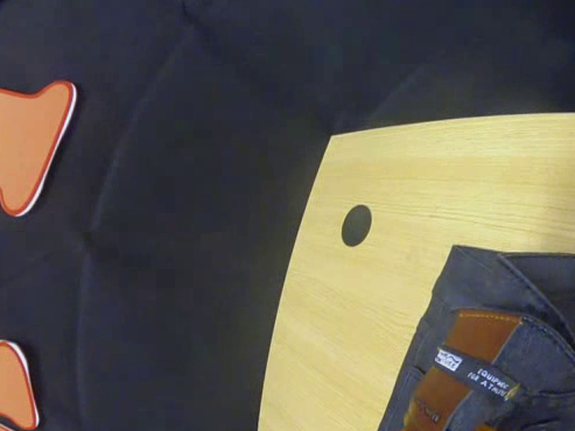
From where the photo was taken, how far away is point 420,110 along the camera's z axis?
0.59 meters

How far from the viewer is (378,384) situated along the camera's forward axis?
0.35m

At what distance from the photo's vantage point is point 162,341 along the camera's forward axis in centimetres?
46.8

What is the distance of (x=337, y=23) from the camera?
462 millimetres

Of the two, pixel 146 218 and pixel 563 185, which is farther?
pixel 146 218

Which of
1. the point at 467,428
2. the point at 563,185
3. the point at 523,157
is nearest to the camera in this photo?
the point at 467,428

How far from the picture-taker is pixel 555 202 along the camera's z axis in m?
0.25

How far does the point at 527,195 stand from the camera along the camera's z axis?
0.27 meters

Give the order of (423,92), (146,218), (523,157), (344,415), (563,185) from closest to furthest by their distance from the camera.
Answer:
(563,185) → (523,157) → (344,415) → (146,218) → (423,92)

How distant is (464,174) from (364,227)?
146mm

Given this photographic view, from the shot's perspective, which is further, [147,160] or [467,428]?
[147,160]

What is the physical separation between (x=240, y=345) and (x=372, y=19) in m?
0.56

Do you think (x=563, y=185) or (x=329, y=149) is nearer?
(x=563, y=185)

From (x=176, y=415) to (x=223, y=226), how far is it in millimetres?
321

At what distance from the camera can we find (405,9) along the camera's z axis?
1.483 ft

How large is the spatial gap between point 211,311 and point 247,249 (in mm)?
108

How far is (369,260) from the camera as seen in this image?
41.8 centimetres

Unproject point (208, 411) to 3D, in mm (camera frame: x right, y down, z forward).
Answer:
(-153, 324, 508)

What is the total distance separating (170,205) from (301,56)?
27.5 cm

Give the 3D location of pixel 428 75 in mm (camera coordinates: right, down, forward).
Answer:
(203, -265, 542)

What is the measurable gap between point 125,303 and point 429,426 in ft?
1.40

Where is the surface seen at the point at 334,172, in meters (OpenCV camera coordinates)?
(0.065, -0.069, 0.538)

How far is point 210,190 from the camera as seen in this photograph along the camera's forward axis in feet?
1.59
